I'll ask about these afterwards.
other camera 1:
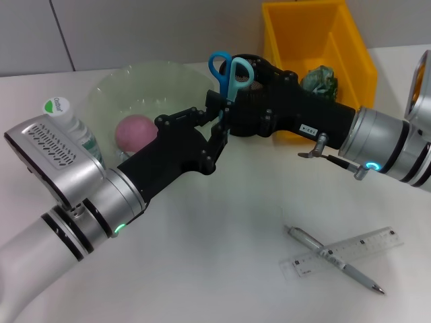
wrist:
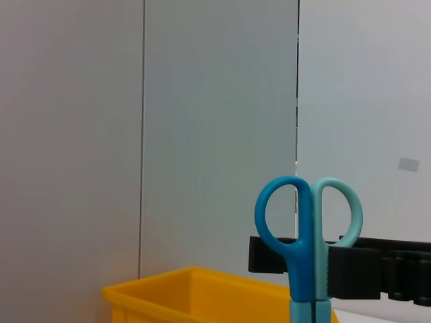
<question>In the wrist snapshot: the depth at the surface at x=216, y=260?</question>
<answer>59.4 cm</answer>
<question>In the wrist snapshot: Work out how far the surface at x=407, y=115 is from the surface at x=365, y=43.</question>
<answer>14.6 cm</answer>
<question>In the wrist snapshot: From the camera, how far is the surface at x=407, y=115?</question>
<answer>68.3 cm</answer>
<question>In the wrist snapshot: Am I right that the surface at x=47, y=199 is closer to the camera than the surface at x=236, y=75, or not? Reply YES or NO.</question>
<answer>YES</answer>
